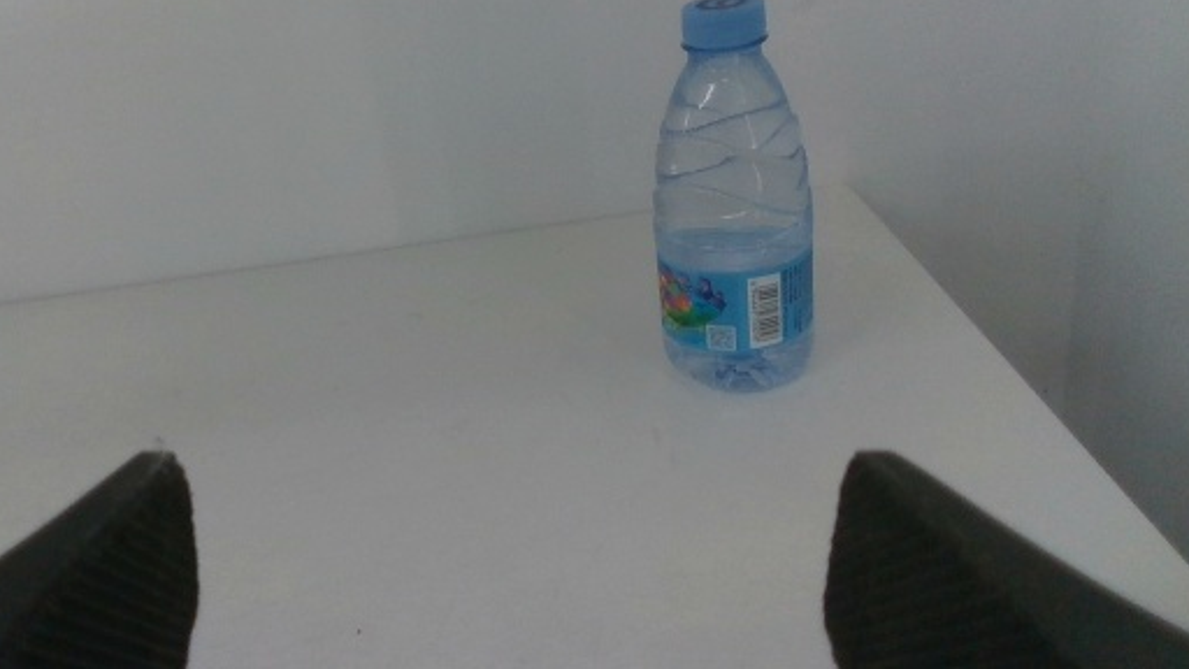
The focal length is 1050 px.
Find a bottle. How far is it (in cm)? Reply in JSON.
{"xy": [732, 200], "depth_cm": 41.3}
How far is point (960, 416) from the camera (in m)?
0.419
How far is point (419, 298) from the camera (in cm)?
58.1
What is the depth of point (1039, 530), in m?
0.352
